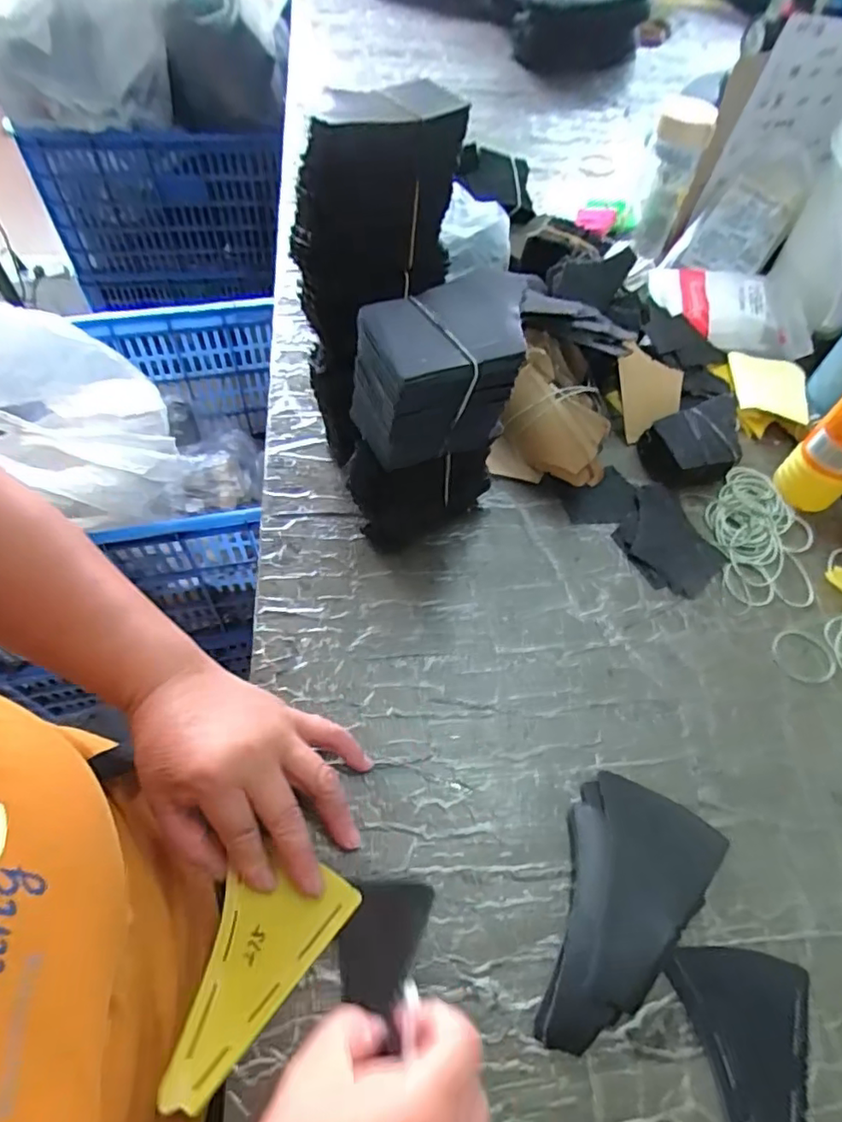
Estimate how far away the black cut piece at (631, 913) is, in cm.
35.9
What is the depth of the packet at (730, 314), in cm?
64.6
